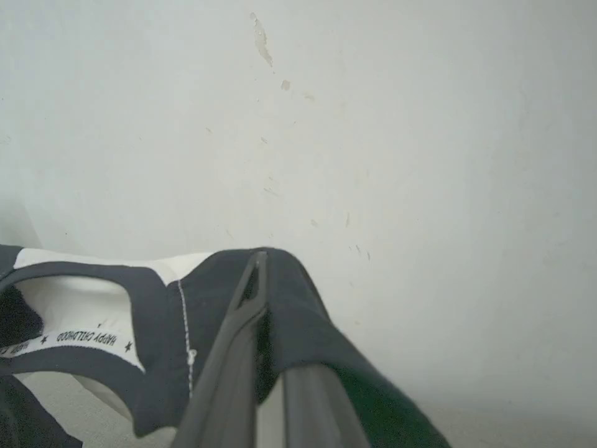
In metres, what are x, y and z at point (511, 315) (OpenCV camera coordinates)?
(0.334, 0.143, 0.489)

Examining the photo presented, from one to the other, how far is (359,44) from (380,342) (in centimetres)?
51.3

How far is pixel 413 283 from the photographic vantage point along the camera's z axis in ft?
1.76

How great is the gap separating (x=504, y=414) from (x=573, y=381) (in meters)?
0.13

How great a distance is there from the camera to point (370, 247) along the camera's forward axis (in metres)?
0.55

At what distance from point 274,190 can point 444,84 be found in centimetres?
30.7

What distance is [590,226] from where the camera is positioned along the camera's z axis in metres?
0.42

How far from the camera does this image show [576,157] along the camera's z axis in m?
0.41

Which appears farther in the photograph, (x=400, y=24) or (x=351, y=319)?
(x=351, y=319)

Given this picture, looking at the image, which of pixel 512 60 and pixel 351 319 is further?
pixel 351 319

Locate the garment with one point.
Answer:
[81, 305]

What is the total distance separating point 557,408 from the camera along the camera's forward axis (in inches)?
19.51

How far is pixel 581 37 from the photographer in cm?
37.5

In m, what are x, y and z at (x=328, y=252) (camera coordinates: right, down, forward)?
(0.057, 0.055, 0.585)

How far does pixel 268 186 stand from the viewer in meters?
0.58

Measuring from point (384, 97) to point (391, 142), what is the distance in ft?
0.21

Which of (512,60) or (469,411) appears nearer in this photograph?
(512,60)

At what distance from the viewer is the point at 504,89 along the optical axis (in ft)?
1.37
